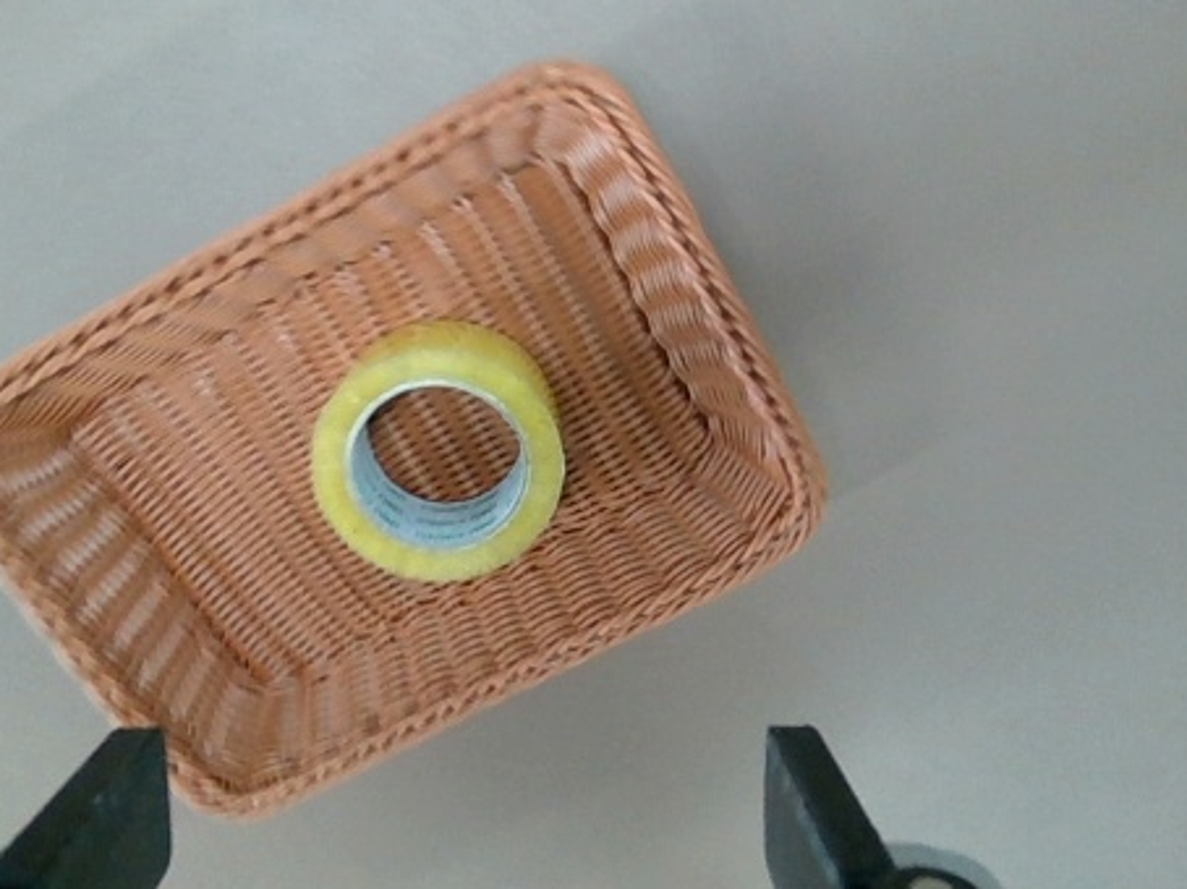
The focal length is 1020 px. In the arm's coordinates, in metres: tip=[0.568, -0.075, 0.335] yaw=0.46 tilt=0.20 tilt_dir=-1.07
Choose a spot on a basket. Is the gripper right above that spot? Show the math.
Basket: pixel (762, 385)
Where the gripper would land: (504, 300)
Offset right in the image ≈ 0.109 m
Offset up in the image ≈ -0.026 m
Image right, in the arm's axes = (cos(yaw), sin(yaw)) = (cos(0.46), sin(0.46)) = (0.896, 0.444)
Image up, in the arm's axes = (-sin(yaw), cos(yaw)) = (-0.444, 0.896)
Move = offset right × image right + offset up × image up = 0.109 × (0.896, 0.444) + (-0.026) × (-0.444, 0.896) = (0.109, 0.025) m
Goal = tip + move = (0.568, -0.075) + (0.109, 0.025) = (0.677, -0.050) m
Length of the move = √(0.109² + 0.025²) = 0.112 m
Lined up (within 0.02 m)? 0.112 ≥ 0.02, so no
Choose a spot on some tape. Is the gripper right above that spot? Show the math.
Tape: pixel (440, 453)
Where the gripper would land: (504, 300)
Offset right in the image ≈ -0.034 m
Offset up in the image ≈ -0.076 m
Image right, in the arm's axes = (cos(yaw), sin(yaw)) = (cos(0.46), sin(0.46)) = (0.896, 0.444)
Image up, in the arm's axes = (-sin(yaw), cos(yaw)) = (-0.444, 0.896)
Move = offset right × image right + offset up × image up = -0.034 × (0.896, 0.444) + (-0.076) × (-0.444, 0.896) = (0.003, -0.083) m
Goal = tip + move = (0.568, -0.075) + (0.003, -0.083) = (0.571, -0.158) m
Length of the move = √(0.003² + (-0.083)²) = 0.083 m
Lined up (within 0.02 m)? 0.083 ≥ 0.02, so no
